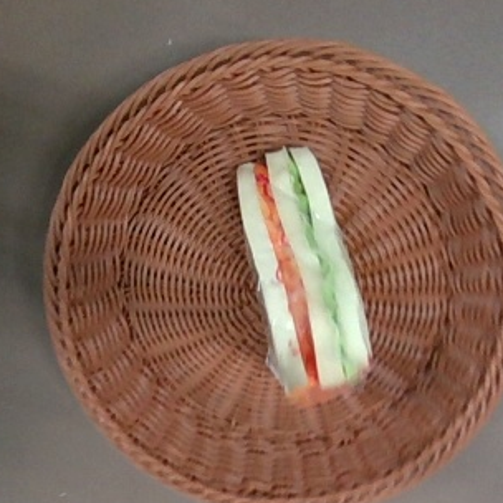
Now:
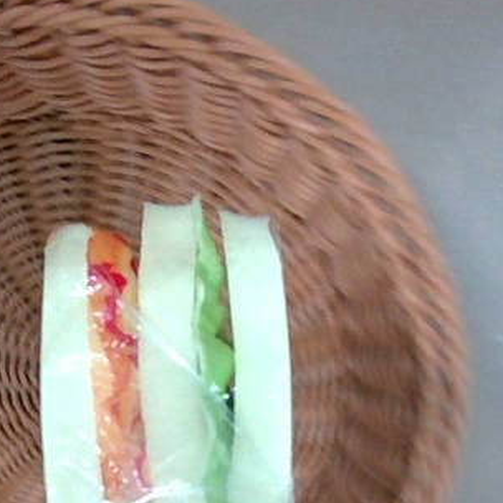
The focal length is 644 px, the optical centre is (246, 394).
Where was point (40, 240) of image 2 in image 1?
[236, 205]
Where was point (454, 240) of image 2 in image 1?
out of view
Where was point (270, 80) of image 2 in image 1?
[391, 80]
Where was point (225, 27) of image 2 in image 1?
[363, 54]
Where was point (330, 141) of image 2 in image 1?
[431, 111]
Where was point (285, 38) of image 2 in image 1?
[386, 50]
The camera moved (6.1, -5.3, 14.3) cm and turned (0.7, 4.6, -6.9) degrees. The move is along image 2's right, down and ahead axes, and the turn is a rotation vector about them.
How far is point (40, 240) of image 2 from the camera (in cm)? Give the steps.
Match in image 1: (236, 205)
Lens distortion: small
Without the rotation = (236, 205) rotated by (-0.7, -4.6, 6.9) degrees = (207, 210)
Parallax in x = 207 - 40 = 167 px
Pixels from centre = 207 - 246 = -39 px
Depth = (focal length · move right - pixels from centre · move ahead) / parallax = (644 · 6.1 - (-39) · 14.3) / 167 = (3928.4 - (-557.7)) / 167 = 4486.1 / 167 = 26.9 cm
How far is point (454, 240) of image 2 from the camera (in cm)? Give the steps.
Match in image 1: out of view, so can't triangulate
Depth ≈ 26.7 cm
